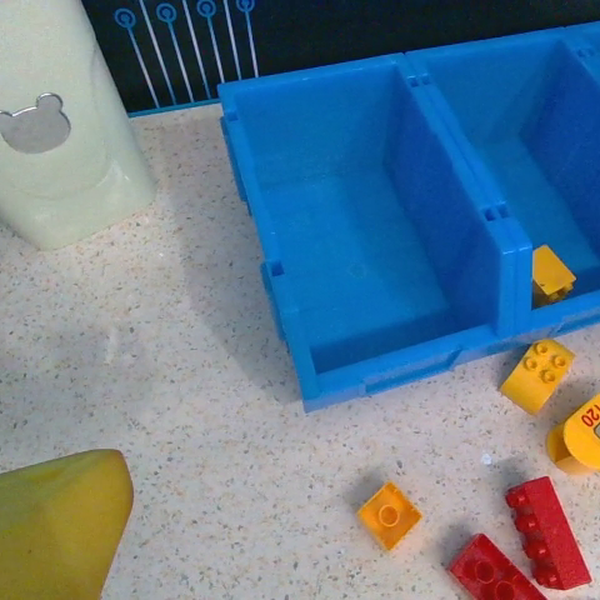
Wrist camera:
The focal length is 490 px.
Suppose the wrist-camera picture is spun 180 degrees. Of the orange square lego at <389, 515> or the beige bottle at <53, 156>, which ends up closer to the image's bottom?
the beige bottle
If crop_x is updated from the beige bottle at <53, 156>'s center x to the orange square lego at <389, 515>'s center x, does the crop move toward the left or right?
right
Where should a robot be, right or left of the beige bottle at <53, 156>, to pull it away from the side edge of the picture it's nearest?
right
